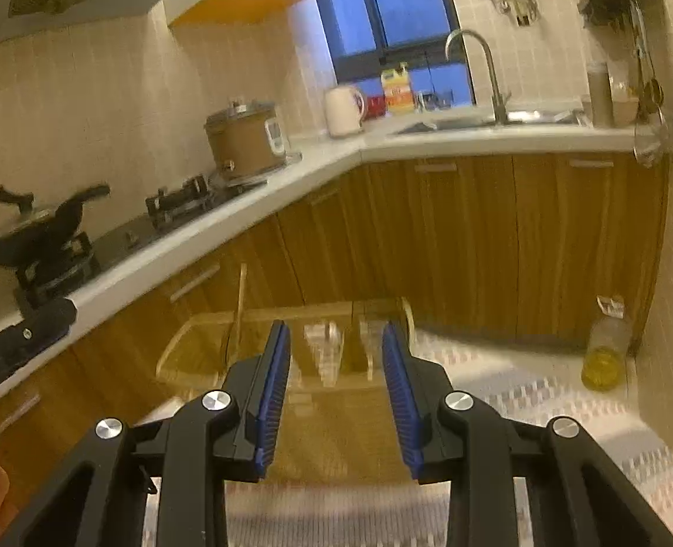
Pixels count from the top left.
Q: Find the distance between the spot at pixel (222,323) and the camera. (Unit: centimetres) A rough figure will do.
A: 29
Q: How far into the scene is the spot at pixel (41,262), counting from the camera? (Unit: centimetres) A rough figure will do.
A: 67
Q: Looking at this photo, what's the depth of the spot at pixel (104,191)? (Unit: centimetres) A rough figure will do.
A: 55
Q: From where the camera sits, does the spot at pixel (476,312) lie nearer than the spot at pixel (478,183)?
A: no
